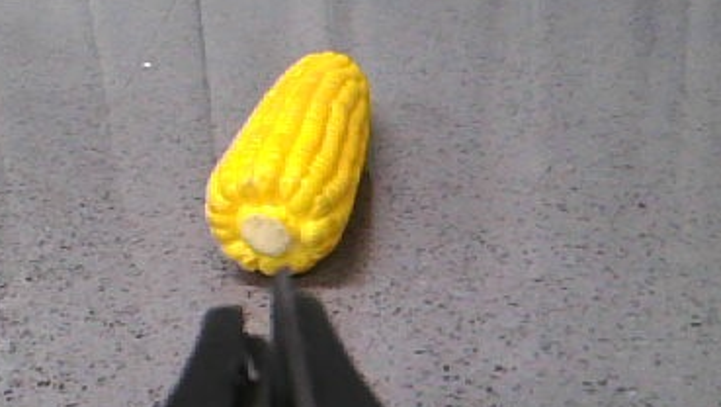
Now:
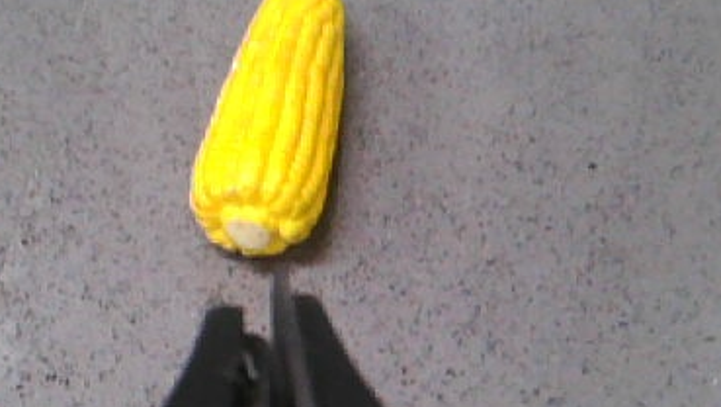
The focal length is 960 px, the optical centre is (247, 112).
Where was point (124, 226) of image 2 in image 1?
[136, 264]
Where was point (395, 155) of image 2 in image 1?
[427, 204]
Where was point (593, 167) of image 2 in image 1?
[642, 206]
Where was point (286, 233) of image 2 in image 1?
[307, 237]
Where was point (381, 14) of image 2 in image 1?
[408, 109]
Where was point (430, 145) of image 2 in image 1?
[465, 196]
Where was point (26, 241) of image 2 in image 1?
[30, 278]
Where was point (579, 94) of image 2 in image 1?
[620, 155]
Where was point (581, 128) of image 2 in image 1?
[625, 178]
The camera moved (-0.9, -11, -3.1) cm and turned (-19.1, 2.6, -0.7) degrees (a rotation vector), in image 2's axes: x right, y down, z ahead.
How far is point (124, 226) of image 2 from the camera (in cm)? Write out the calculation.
Match in image 1: (136, 264)
Lens distortion: small
Without the rotation = (136, 264) rotated by (19.1, -2.6, 0.7) degrees = (91, -61)
Shift in y = -61 - 226 = -287 px
Pixels from centre = -61 - 112 = -173 px
Depth = (focal length * move down - pixels from centre * move ahead) / shift = (960 * (-11) - (-173) * (-3.1)) / (-287) = (-10560 - 536.3) / (-287) = -11096.3 / (-287) = 38.7 cm
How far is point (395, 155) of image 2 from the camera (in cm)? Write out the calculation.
Match in image 1: (427, 204)
Lens distortion: small
Without the rotation = (427, 204) rotated by (19.1, -2.6, 0.7) degrees = (386, -118)
Shift in y = -118 - 155 = -273 px
Pixels from centre = -118 - 112 = -230 px
Depth = (focal length * move down - pixels from centre * move ahead) / shift = (960 * (-11) - (-230) * (-3.1)) / (-273) = (-10560 - 713) / (-273) = -11273 / (-273) = 41.3 cm
